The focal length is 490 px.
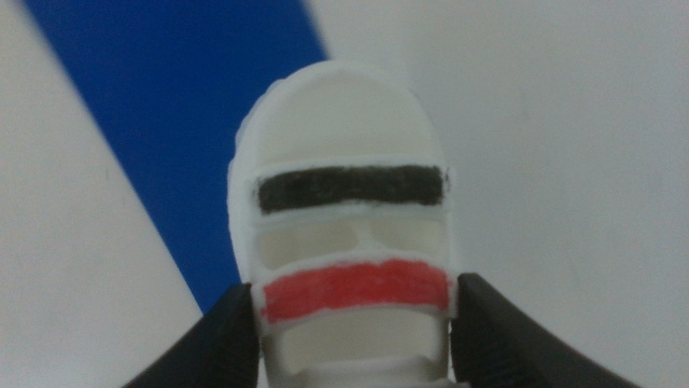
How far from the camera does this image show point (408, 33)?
20.8 cm

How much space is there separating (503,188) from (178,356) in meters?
0.193

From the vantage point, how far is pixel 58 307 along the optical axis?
204 millimetres

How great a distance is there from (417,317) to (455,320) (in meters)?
0.016

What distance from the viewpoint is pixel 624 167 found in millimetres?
253

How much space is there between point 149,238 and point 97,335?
5.0 cm

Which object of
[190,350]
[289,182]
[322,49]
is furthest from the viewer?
[322,49]

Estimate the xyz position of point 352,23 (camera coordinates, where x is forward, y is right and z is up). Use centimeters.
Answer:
(20.3, 0.1, 7.2)

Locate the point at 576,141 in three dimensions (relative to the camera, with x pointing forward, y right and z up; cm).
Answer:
(24.1, 11.2, 2.7)

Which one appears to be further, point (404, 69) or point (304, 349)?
point (404, 69)

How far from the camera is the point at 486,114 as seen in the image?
0.227 metres

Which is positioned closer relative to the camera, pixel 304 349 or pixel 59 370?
pixel 304 349

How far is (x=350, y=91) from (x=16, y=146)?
14.3 cm

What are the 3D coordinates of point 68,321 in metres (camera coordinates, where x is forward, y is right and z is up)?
(0.207, -0.119, -0.053)

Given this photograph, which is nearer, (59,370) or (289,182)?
(289,182)

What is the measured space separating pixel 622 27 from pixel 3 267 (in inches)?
11.29

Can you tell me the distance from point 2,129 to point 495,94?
202 millimetres

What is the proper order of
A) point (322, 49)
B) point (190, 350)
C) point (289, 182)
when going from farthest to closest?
point (322, 49)
point (289, 182)
point (190, 350)

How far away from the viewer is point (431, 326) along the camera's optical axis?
10.8 centimetres

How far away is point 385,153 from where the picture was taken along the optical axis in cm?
11.1

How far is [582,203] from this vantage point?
0.836ft

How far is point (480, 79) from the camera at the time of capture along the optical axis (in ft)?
0.723

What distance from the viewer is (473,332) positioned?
0.342 ft
